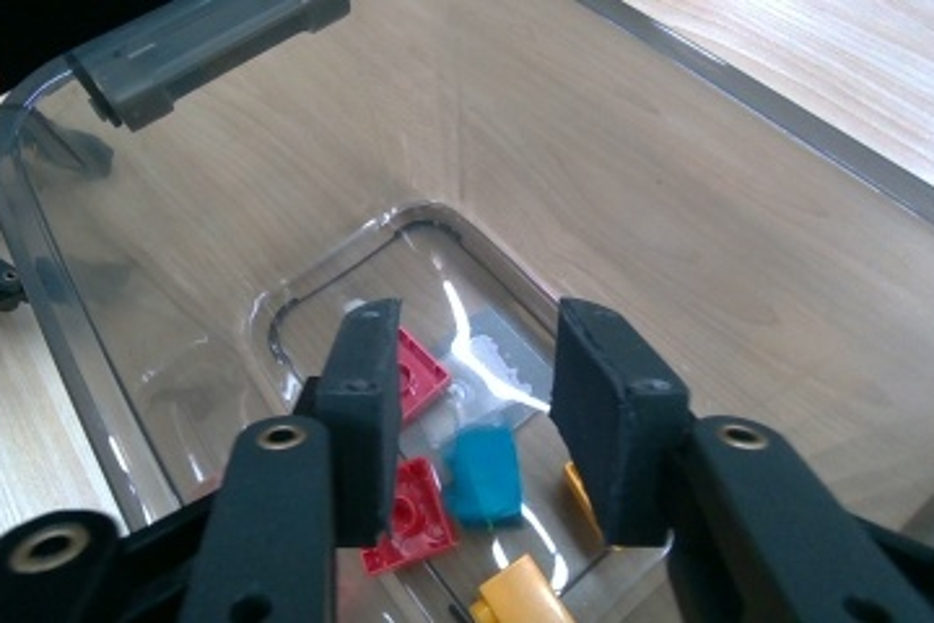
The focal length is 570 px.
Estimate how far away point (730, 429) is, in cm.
7.0
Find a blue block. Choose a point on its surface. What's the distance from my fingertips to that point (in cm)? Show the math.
Where the fingertips would meet: at (476, 344), depth ~ 11.2 cm
Blue block: at (481, 473), depth ~ 21.1 cm
Forward = object depth - fingertip depth = 21.1 - 11.2 = 9.9 cm
Right of the fingertips ~ 1.0 cm
Down from the fingertips ~ 5.4 cm
Distance = sqrt(forward**2 + right**2 + down**2) = sqrt(9.9**2 + 1.0**2 + 5.4**2) = 11.3 cm
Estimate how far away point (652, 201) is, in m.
0.180
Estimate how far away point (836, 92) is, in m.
0.299
